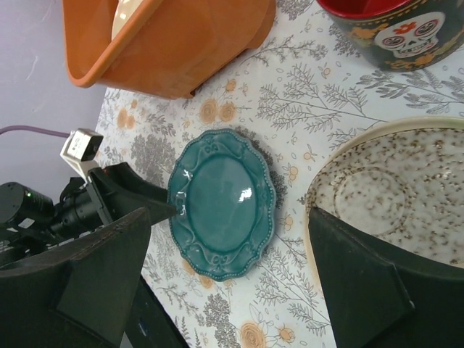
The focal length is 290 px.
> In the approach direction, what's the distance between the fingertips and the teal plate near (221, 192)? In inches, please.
6.4
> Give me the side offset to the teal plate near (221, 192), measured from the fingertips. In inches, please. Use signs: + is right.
-0.6
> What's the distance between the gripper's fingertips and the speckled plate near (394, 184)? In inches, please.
7.1
